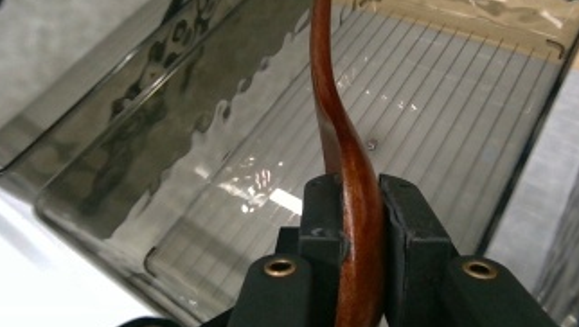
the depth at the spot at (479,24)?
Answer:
26.0 centimetres
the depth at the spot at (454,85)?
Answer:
24.1 centimetres
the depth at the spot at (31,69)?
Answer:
31.0 centimetres
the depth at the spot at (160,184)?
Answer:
23.4 centimetres
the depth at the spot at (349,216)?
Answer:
8.1 centimetres
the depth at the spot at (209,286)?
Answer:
20.4 centimetres
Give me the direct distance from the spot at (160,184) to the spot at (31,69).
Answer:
16.4 centimetres
